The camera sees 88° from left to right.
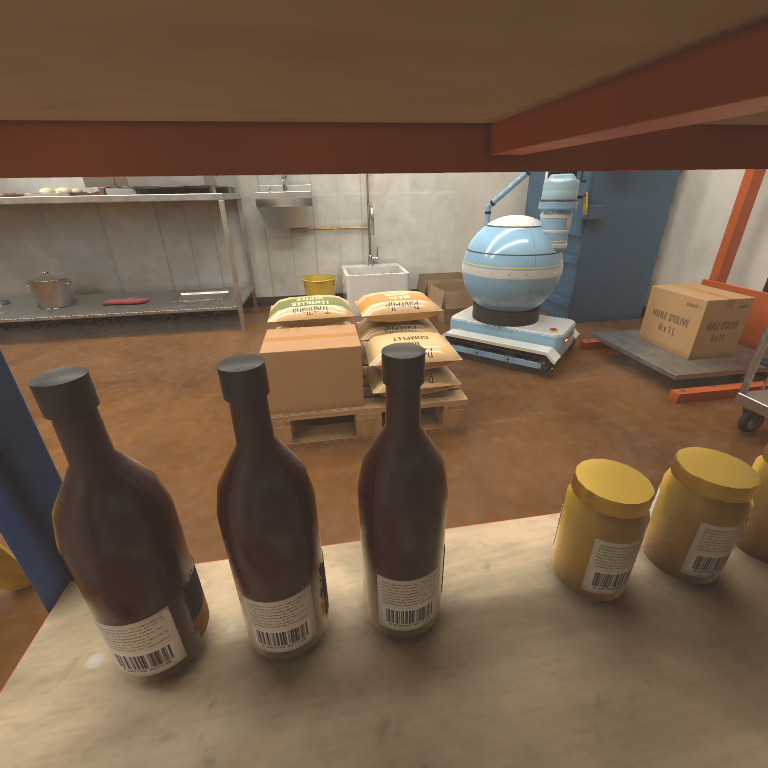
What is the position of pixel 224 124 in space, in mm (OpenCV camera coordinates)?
(-111, -181, 276)

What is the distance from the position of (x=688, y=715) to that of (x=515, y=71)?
45.2 cm

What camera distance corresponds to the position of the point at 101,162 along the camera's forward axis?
0.901ft

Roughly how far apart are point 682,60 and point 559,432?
1617 millimetres

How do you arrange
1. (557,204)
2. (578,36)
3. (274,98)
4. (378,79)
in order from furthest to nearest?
1. (557,204)
2. (274,98)
3. (378,79)
4. (578,36)

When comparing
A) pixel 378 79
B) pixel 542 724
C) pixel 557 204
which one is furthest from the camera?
pixel 557 204

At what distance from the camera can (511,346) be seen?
211.6 centimetres

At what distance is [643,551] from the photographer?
441 millimetres

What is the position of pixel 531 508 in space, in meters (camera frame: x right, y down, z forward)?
(0.458, 0.387, 1.232)

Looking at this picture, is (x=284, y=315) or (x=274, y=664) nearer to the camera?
(x=274, y=664)

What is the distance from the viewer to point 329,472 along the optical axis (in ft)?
4.62

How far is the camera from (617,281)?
2.82m

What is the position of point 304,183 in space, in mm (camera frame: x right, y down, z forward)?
(-629, -1587, 3139)

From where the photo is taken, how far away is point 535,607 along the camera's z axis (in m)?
0.39

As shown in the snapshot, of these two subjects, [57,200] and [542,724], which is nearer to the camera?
[542,724]

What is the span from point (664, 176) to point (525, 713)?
127.23 inches

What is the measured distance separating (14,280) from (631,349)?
4.37 m

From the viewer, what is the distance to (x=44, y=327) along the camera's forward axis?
9.941 feet

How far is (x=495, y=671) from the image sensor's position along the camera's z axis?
13.31 inches

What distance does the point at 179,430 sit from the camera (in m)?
1.67

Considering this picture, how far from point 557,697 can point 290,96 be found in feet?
1.51

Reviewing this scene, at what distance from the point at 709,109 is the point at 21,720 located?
1.859 ft

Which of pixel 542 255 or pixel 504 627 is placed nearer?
pixel 504 627
